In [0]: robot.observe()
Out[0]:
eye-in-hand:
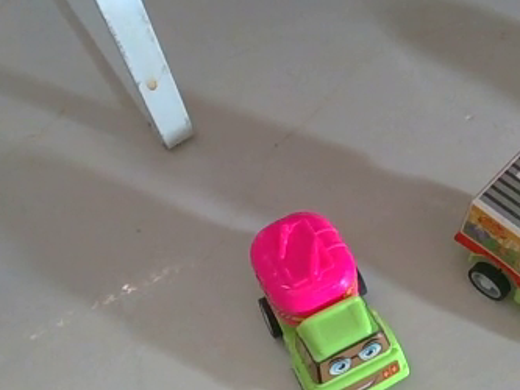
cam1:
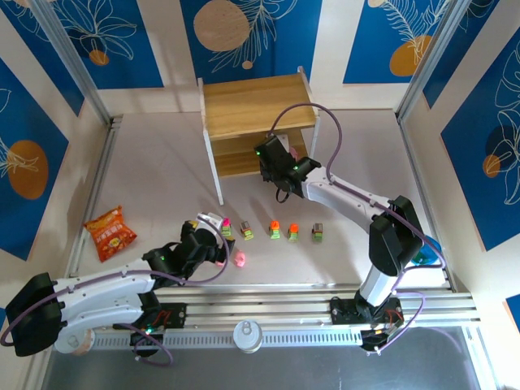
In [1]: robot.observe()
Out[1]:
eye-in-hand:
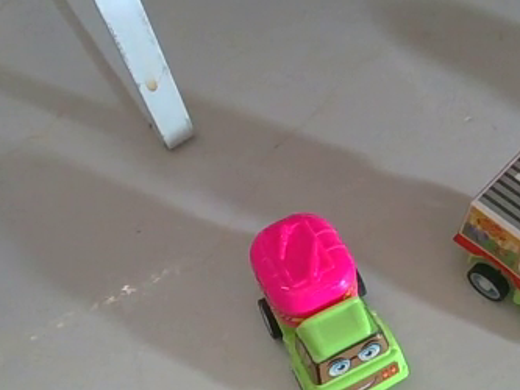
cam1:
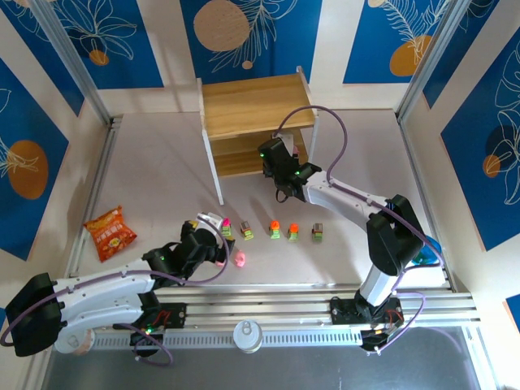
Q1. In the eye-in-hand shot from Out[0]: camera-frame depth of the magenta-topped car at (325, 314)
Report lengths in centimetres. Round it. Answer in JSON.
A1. {"answer_cm": 16}

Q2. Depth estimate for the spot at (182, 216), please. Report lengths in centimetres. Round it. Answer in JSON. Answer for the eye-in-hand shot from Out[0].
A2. {"answer_cm": 21}

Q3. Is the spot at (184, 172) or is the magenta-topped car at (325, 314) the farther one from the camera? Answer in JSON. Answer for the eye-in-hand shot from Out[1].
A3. {"answer": "spot at (184, 172)"}

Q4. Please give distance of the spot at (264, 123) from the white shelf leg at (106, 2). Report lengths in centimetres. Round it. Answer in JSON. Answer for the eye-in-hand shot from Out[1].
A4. {"answer_cm": 8}

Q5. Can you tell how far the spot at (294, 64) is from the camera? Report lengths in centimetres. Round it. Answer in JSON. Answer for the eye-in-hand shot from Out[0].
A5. {"answer_cm": 24}

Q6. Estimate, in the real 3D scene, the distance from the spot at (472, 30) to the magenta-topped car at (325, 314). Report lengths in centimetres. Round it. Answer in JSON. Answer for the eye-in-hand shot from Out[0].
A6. {"answer_cm": 14}

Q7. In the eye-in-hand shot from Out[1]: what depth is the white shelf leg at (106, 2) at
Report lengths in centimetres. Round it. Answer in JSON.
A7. {"answer_cm": 17}

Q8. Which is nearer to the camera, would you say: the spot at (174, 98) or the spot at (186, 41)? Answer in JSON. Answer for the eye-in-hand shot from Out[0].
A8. {"answer": "spot at (174, 98)"}

